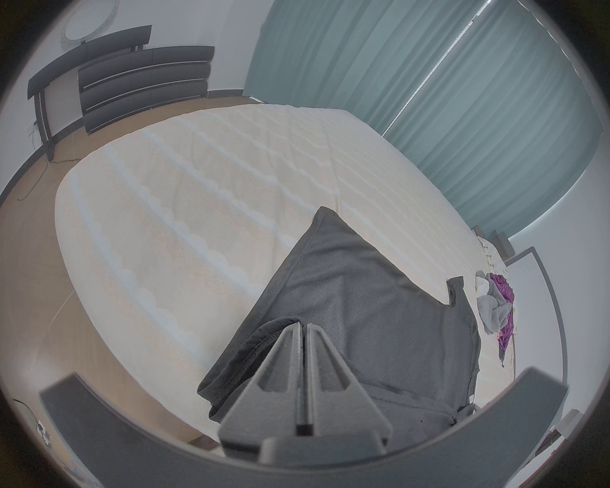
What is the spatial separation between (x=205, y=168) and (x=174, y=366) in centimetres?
25.2

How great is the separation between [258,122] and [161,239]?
36.7 centimetres

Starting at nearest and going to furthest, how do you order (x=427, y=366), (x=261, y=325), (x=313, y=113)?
(x=261, y=325)
(x=427, y=366)
(x=313, y=113)

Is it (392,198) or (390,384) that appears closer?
(390,384)

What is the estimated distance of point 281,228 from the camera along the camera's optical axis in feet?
0.706

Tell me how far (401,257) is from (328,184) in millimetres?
209

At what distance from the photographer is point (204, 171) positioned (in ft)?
0.692

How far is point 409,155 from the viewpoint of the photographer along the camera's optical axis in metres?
1.139

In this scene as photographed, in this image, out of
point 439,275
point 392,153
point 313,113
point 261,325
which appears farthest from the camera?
point 392,153

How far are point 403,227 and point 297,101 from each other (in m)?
1.791

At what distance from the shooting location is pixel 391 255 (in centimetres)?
29.1

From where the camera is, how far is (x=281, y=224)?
0.219m

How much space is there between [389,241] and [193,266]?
32.9cm

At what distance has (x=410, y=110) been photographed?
929 mm

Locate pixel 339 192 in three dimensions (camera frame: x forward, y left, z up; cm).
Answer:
(31.5, -6.9, 10.2)

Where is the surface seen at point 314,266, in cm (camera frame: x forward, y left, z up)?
(20.3, -1.2, -2.8)

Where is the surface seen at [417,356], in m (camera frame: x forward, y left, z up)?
(0.198, -0.181, -0.180)

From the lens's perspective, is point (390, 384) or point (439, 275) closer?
point (390, 384)

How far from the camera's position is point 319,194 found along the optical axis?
287 mm

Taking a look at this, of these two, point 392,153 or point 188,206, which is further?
point 392,153

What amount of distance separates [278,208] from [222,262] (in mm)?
110

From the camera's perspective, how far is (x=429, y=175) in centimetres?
115.4

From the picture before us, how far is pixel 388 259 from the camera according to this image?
11.10 inches
